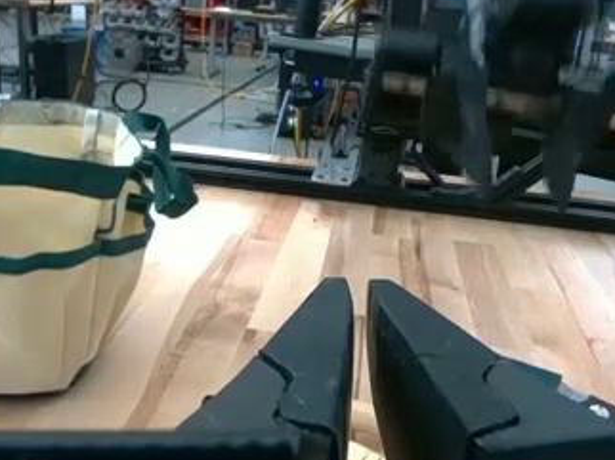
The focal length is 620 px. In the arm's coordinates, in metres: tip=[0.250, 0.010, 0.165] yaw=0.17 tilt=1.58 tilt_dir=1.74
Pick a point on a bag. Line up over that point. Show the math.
Bag: at (23, 193)
Spot straight below the gripper: below the picture
Gap right in the picture ≈ -0.152 m
Gap up in the picture ≈ 0.208 m
Picture right, in the arm's axes = (cos(yaw), sin(yaw)) = (cos(0.17), sin(0.17)) = (0.986, 0.169)
Picture up, in the arm's axes = (-sin(yaw), cos(yaw)) = (-0.169, 0.986)
Move = gap right · picture right + gap up · picture up = -0.152 · (0.986, 0.169) + 0.208 · (-0.169, 0.986) = (-0.185, 0.179) m
Target = tip + move = (0.250, 0.010) + (-0.185, 0.179) = (0.065, 0.189) m
Distance to move = √((-0.185)² + 0.179²) = 0.257 m
Already lined up (within 0.02 m)? 0.257 ≥ 0.02, so no
